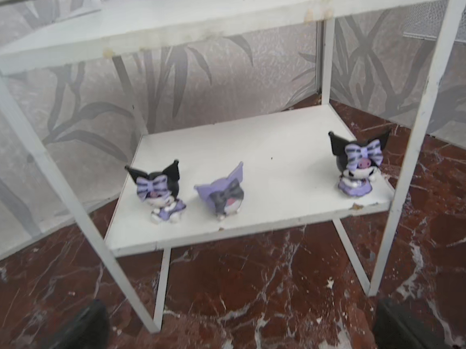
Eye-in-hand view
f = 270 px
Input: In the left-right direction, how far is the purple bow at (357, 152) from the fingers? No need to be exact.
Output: Right 10 centimetres.
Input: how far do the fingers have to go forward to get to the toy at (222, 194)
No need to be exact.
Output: ~14 centimetres.
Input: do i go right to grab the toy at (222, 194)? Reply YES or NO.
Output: NO.
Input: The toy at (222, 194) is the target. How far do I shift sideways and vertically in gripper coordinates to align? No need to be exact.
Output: Left 1 centimetre, down 5 centimetres.
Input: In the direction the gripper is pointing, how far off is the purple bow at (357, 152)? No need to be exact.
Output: ~15 centimetres.
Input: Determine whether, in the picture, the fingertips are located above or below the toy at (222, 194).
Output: The fingertips appear below the toy at (222, 194) in the picture.
